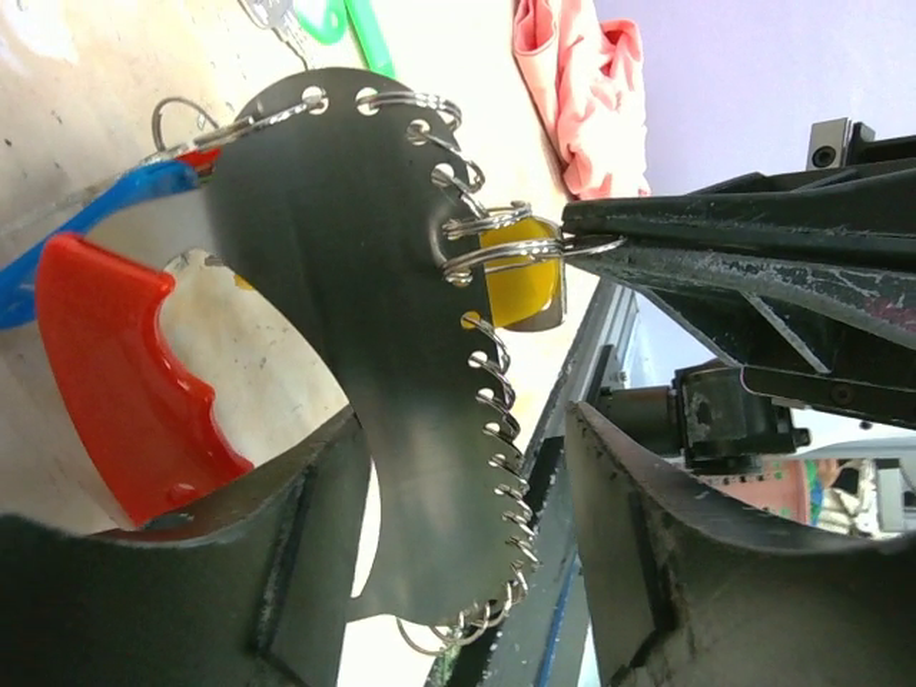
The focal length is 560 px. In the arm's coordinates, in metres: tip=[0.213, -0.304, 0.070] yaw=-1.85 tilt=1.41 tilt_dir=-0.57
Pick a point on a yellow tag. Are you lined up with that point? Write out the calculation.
Yellow tag: at (520, 292)
Where the gripper would land if lowered vertically: (299, 438)
Gap right in the image ≈ -0.040 m (measured in the arm's xy plane; from this camera angle, the point appears right of the landing spot)
Gap up in the image ≈ 0.012 m
Image right, in the arm's axes = (cos(yaw), sin(yaw)) = (cos(-1.85), sin(-1.85)) = (-0.276, -0.961)
Image up, in the arm's axes = (-sin(yaw), cos(yaw)) = (0.961, -0.276)
Move = gap right × image right + gap up × image up = -0.040 × (-0.276, -0.961) + 0.012 × (0.961, -0.276) = (0.023, 0.035) m
Goal = tip + move = (0.213, -0.304) + (0.023, 0.035) = (0.236, -0.269) m
Length of the move = √(0.023² + 0.035²) = 0.042 m
Lined up (within 0.02 m)? 0.042 ≥ 0.02, so no
